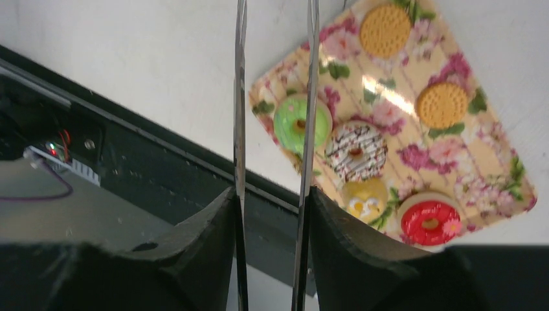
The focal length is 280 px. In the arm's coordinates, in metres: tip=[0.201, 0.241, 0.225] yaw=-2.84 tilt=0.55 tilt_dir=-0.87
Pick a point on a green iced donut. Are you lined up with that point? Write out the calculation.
Green iced donut: at (291, 115)
Going straight down, the gripper lands at: (314, 111)
Error right in the picture ≈ -0.023 m
Error up in the picture ≈ 0.001 m
Picture right, in the arm's axes = (cos(yaw), sin(yaw)) = (cos(-2.84), sin(-2.84)) = (-0.955, -0.297)
Picture up, in the arm's axes = (-sin(yaw), cos(yaw)) = (0.297, -0.955)
Move = error right * picture right + error up * picture up = -0.023 * (-0.955, -0.297) + 0.001 * (0.297, -0.955) = (0.022, 0.006) m
Target = tip + move = (0.201, 0.241) + (0.022, 0.006) = (0.223, 0.247) m
Length of the move = sqrt(0.022^2 + 0.006^2) = 0.023 m
Lined up (within 0.02 m)? 0.023 >= 0.02, so no
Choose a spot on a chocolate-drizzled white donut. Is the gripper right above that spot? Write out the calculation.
Chocolate-drizzled white donut: at (357, 144)
Going straight down, the gripper lands at: (314, 111)
Error right in the picture ≈ 0.052 m
Error up in the picture ≈ -0.028 m
Picture right, in the arm's axes = (cos(yaw), sin(yaw)) = (cos(-2.84), sin(-2.84)) = (-0.955, -0.297)
Picture up, in the arm's axes = (-sin(yaw), cos(yaw)) = (0.297, -0.955)
Move = error right * picture right + error up * picture up = 0.052 * (-0.955, -0.297) + (-0.028) * (0.297, -0.955) = (-0.058, 0.011) m
Target = tip + move = (0.201, 0.241) + (-0.058, 0.011) = (0.143, 0.252) m
Length of the move = sqrt((-0.058)^2 + 0.011^2) = 0.059 m
Lined up (within 0.02 m)? 0.059 >= 0.02, so no
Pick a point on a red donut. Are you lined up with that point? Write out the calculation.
Red donut: at (431, 219)
Going straight down, the gripper lands at: (314, 111)
Error right in the picture ≈ 0.148 m
Error up in the picture ≈ -0.120 m
Picture right, in the arm's axes = (cos(yaw), sin(yaw)) = (cos(-2.84), sin(-2.84)) = (-0.955, -0.297)
Picture up, in the arm's axes = (-sin(yaw), cos(yaw)) = (0.297, -0.955)
Move = error right * picture right + error up * picture up = 0.148 * (-0.955, -0.297) + (-0.120) * (0.297, -0.955) = (-0.177, 0.071) m
Target = tip + move = (0.201, 0.241) + (-0.177, 0.071) = (0.024, 0.312) m
Length of the move = sqrt((-0.177)^2 + 0.071^2) = 0.191 m
Lined up (within 0.02 m)? 0.191 >= 0.02, so no
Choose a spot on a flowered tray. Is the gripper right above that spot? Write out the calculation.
Flowered tray: at (458, 161)
Going straight down, the gripper lands at: (314, 111)
Error right in the picture ≈ 0.169 m
Error up in the picture ≈ -0.050 m
Picture right, in the arm's axes = (cos(yaw), sin(yaw)) = (cos(-2.84), sin(-2.84)) = (-0.955, -0.297)
Picture up, in the arm's axes = (-sin(yaw), cos(yaw)) = (0.297, -0.955)
Move = error right * picture right + error up * picture up = 0.169 * (-0.955, -0.297) + (-0.050) * (0.297, -0.955) = (-0.176, -0.002) m
Target = tip + move = (0.201, 0.241) + (-0.176, -0.002) = (0.025, 0.239) m
Length of the move = sqrt((-0.176)^2 + (-0.002)^2) = 0.176 m
Lined up (within 0.02 m)? 0.176 >= 0.02, so no
